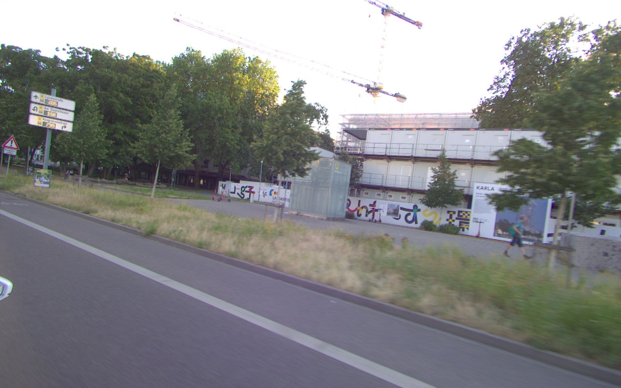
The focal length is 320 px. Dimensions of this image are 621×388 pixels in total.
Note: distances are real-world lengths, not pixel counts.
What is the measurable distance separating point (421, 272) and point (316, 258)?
7.37ft

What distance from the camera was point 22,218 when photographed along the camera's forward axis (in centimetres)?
945

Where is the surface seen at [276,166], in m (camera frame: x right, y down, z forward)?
(-1.37, -1.36, 12.42)

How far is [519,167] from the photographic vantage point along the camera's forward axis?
7.46m

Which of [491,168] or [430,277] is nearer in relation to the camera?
[430,277]

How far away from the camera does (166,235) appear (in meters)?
8.49

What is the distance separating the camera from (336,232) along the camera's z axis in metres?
12.3

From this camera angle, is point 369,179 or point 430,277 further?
point 369,179

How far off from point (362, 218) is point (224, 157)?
96.6ft

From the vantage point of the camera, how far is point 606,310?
450 centimetres

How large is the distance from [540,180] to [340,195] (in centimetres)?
1705

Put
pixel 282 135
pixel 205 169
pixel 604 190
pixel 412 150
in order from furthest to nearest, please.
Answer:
pixel 205 169 > pixel 412 150 > pixel 282 135 > pixel 604 190

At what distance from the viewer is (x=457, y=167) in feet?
90.4

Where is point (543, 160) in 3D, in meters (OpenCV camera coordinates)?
(5.31, -0.92, 7.31)

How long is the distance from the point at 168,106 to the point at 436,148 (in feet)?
72.0

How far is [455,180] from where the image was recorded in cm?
2652

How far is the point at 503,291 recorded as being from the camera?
5794 mm

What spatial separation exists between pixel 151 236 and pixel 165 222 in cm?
155

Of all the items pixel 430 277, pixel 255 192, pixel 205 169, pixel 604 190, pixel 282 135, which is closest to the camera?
pixel 430 277

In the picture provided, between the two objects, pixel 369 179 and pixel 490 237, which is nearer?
pixel 490 237

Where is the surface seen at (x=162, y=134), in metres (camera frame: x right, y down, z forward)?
(-7.91, -3.50, 16.92)

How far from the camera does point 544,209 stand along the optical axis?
22.7 meters

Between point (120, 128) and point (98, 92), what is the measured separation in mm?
4105
